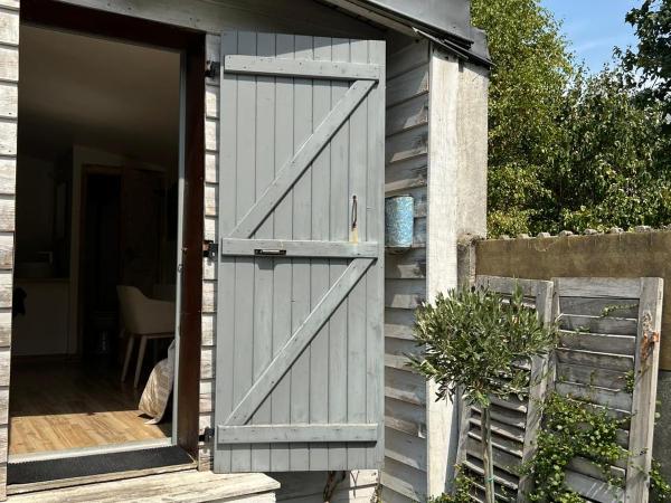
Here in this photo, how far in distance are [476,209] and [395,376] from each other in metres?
0.99

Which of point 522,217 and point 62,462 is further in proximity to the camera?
point 522,217

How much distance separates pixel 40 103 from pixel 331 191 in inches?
128

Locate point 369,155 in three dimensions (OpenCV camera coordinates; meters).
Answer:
(0.16, -0.45, 3.13)

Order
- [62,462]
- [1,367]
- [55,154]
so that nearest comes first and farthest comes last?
[1,367], [62,462], [55,154]

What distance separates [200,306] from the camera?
3.04 meters

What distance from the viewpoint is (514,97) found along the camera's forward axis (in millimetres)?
8953

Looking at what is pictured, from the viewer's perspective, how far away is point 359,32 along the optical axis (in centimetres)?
348

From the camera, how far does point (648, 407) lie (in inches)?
98.5

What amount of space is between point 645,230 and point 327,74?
1.55 m

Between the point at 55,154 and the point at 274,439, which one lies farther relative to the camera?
the point at 55,154

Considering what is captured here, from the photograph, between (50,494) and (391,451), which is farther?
(391,451)

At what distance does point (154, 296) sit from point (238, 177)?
3.75 meters

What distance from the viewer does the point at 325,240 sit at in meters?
3.05

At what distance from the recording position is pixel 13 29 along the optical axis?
2619mm

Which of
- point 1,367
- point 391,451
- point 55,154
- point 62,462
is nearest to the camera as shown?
point 1,367

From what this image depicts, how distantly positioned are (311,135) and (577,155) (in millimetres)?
6152

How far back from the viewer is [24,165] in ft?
24.3

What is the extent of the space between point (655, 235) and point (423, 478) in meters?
1.61

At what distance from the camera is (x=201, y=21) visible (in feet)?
10.0

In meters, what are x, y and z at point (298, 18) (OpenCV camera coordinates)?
(-0.19, -1.17, 3.32)

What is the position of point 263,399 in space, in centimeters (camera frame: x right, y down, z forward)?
(-32, 66, 295)

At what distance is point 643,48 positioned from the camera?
312 inches
